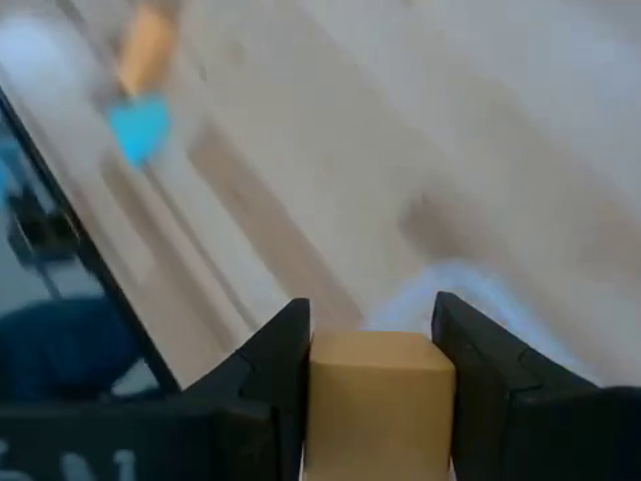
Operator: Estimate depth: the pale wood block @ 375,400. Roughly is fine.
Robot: 8 cm.
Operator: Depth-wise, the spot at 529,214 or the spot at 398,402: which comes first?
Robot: The spot at 398,402.
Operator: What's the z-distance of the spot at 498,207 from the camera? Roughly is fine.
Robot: 22 cm.
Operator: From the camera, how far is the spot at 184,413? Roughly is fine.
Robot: 4 cm.
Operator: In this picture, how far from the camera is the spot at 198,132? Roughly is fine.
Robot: 32 cm.
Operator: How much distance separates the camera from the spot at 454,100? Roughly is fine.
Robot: 23 cm.
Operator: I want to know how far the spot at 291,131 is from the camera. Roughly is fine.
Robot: 28 cm.
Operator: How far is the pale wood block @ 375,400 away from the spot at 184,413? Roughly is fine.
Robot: 5 cm.
